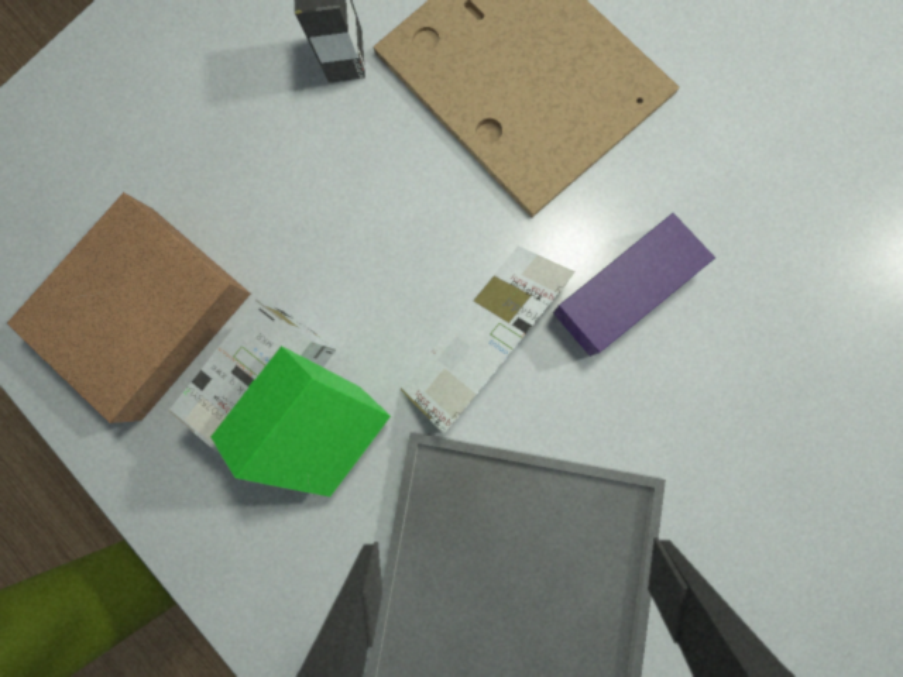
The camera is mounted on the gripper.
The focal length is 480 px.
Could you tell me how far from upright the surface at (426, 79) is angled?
90°

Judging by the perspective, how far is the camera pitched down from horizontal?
82°

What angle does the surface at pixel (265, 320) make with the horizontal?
1°

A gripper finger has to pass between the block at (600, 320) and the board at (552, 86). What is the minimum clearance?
61 mm

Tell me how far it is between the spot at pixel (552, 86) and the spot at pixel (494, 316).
175 mm

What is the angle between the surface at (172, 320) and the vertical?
90°

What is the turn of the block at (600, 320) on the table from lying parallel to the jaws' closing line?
38°

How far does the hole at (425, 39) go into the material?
4 mm

